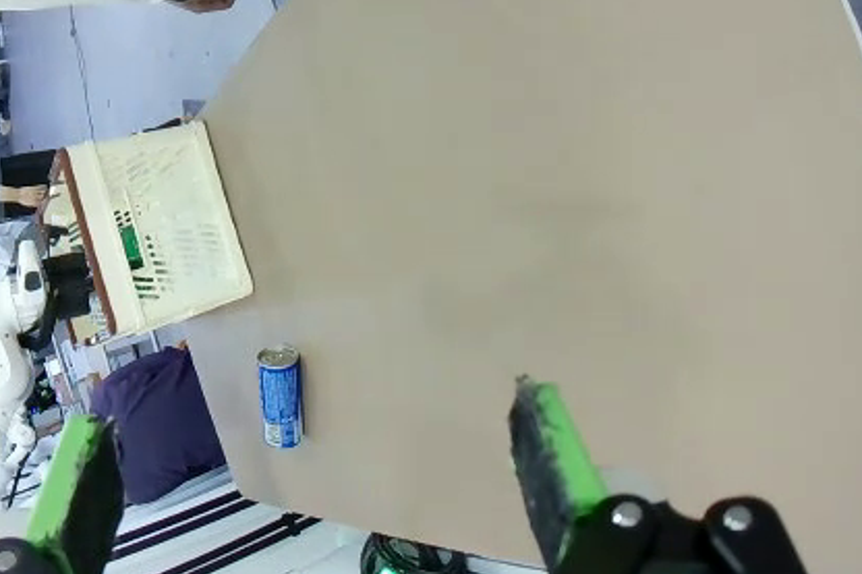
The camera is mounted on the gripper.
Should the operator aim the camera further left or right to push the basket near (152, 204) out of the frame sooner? right
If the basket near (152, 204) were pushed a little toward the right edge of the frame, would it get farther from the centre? no
